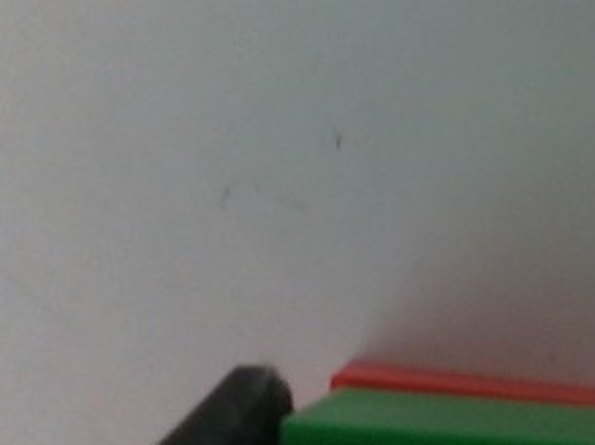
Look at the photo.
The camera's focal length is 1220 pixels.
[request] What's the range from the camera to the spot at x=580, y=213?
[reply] 19.9 cm
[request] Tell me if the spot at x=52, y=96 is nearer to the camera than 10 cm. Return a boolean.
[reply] false
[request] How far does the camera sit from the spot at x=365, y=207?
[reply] 20.1 cm
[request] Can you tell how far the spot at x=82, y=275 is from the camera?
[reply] 20.1 cm
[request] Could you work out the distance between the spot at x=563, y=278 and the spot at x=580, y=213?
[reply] 1.1 cm
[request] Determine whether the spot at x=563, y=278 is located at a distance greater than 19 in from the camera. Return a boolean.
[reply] false
